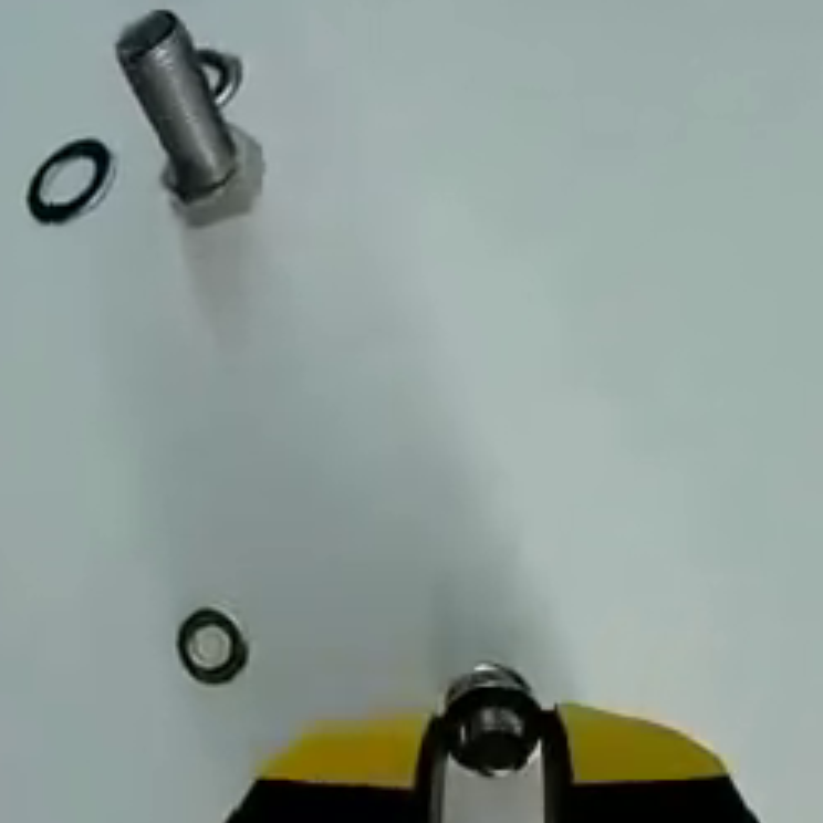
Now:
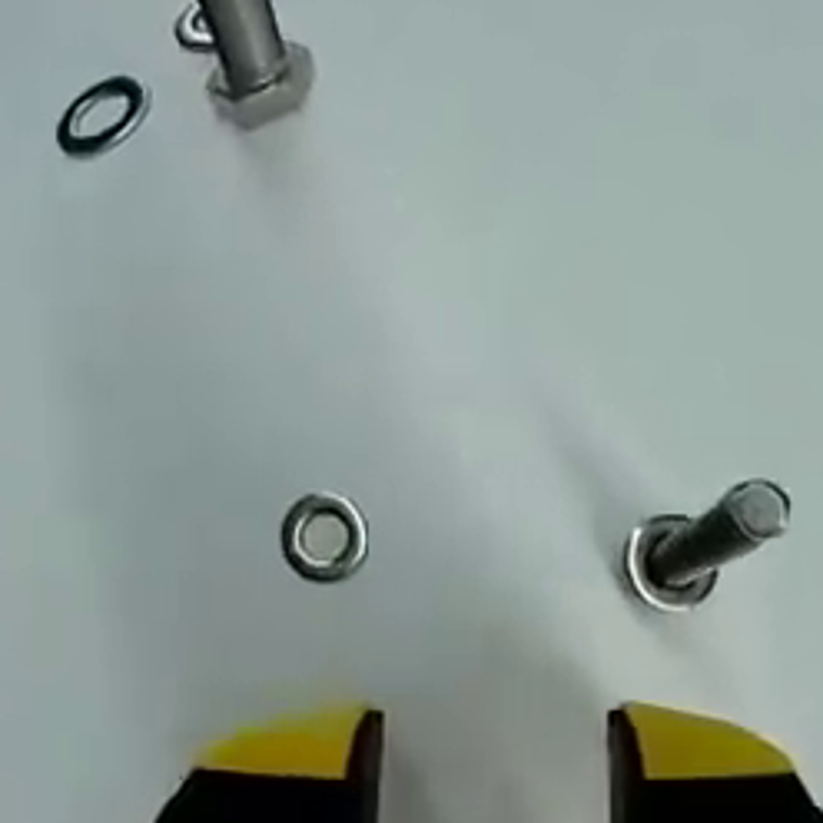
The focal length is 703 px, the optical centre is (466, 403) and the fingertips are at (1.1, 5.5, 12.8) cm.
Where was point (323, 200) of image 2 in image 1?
[266, 301]
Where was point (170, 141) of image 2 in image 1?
[128, 222]
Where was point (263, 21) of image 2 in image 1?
[210, 127]
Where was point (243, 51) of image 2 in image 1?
[192, 150]
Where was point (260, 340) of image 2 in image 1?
[183, 452]
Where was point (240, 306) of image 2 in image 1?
[169, 415]
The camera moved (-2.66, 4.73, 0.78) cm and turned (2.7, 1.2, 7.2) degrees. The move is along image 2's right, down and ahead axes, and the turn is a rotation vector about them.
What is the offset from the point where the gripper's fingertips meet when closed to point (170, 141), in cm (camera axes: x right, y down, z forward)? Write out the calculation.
In image 1: (128, 222)
Lens distortion: too large to triangulate
Depth by eye: about 19.4 cm
Right of the camera: about -9.2 cm
Down from the camera: about -8.2 cm
From the fingertips = (right, down, depth) - fingertips = (-9.2, -8.2, 19.4) - (1.1, 5.5, 12.8) = (-10.3, -13.7, 6.6) cm
Between the fingers? no
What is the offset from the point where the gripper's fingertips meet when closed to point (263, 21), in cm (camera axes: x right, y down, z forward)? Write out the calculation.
In image 1: (210, 127)
Lens distortion: too large to triangulate
Depth by eye: about 17.0 cm
Right of the camera: about -5.7 cm
Down from the camera: about -10.7 cm
From the fingertips = (right, down, depth) - fingertips = (-5.7, -10.7, 17.0) - (1.1, 5.5, 12.8) = (-6.8, -16.2, 4.2) cm
Between the fingers? no
